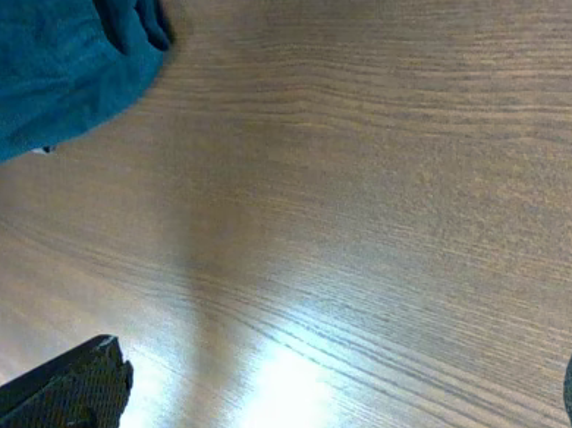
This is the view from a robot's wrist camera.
Which side of the fingers is the navy garment at (13, 44) on, and how far over?
From here, 11.2 in left.

Range to the navy garment at (13, 44)?
Its depth is about 15.8 in.

Measure how far the navy garment at (13, 44) sits above or below the gripper's centerline in the wrist view.
That's 0.6 in up, gripper frame.

